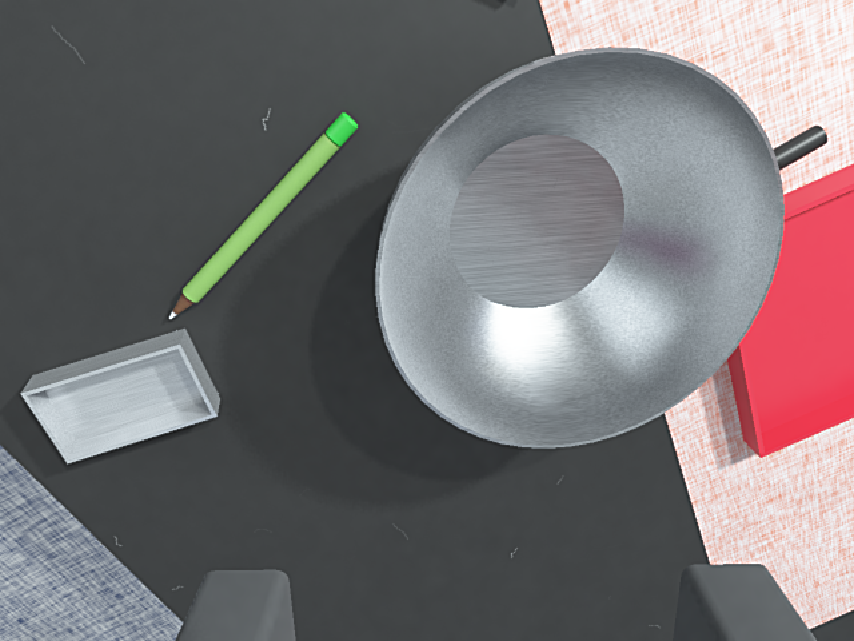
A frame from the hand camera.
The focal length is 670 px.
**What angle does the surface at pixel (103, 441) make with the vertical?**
1 deg

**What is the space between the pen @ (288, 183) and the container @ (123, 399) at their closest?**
0.9 centimetres

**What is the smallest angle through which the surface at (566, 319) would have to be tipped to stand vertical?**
48 deg

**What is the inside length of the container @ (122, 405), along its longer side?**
7.4 centimetres

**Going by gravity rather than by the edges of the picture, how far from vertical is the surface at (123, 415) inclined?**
90 deg

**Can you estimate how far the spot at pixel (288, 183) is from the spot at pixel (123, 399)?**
14.4 centimetres

